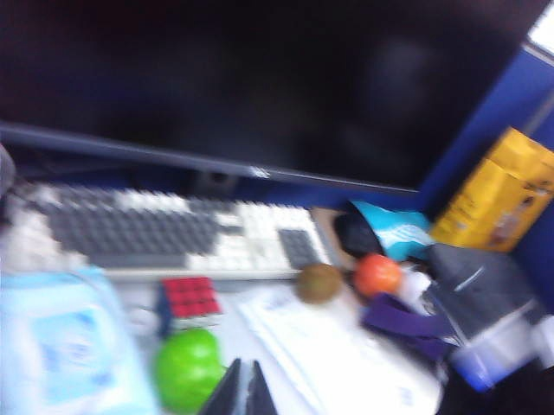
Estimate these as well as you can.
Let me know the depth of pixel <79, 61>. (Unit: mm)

347 mm

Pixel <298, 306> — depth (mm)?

581 mm

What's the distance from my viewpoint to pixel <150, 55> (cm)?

36.4 cm

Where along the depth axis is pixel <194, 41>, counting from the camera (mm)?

369 mm

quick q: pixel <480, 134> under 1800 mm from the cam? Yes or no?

yes

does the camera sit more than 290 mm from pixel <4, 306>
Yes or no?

yes

